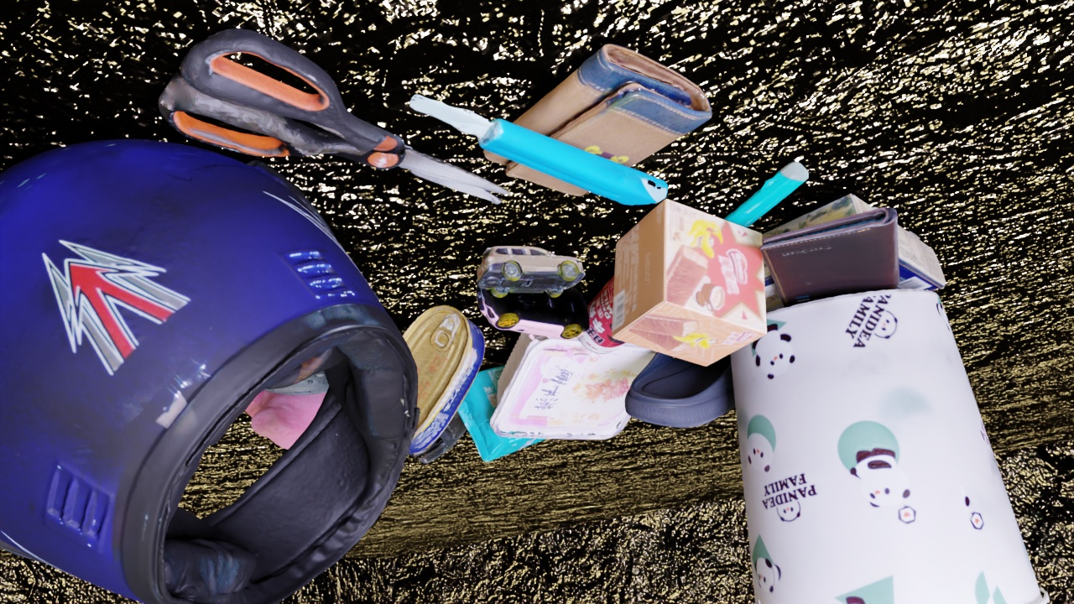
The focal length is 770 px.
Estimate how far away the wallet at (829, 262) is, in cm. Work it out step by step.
Edge pixels: (767, 267), (898, 245)
Actual size across the line of sight ~ 10.5 cm
Size in the image = sqrt((898 - 767)**2 + (267 - 245)**2) = 133 px
Distance from the camera = focal length * actual size / size in the image = 770 * 10.5 / 133 = 60.8 cm
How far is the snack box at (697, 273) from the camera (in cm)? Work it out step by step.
Edge pixels: (688, 206), (689, 362)
Actual size across the line of sight ~ 12.4 cm
Size in the image = sqrt((689 - 688)**2 + (362 - 206)**2) = 156 px
Distance from the camera = focal length * actual size / size in the image = 770 * 12.4 / 156 = 61.2 cm
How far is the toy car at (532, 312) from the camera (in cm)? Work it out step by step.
Edge pixels: (482, 314), (588, 312)
Actual size across the line of sight ~ 9.5 cm
Size in the image = sqrt((588 - 482)**2 + (314 - 312)**2) = 106 px
Distance from the camera = focal length * actual size / size in the image = 770 * 9.5 / 106 = 69.0 cm
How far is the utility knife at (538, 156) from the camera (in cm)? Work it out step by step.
Edge pixels: (409, 104), (663, 200)
Actual size across the line of sight ~ 15.5 cm
Size in the image = sqrt((663 - 409)**2 + (200 - 104)**2) = 272 px
Distance from the camera = focal length * actual size / size in the image = 770 * 15.5 / 272 = 43.9 cm
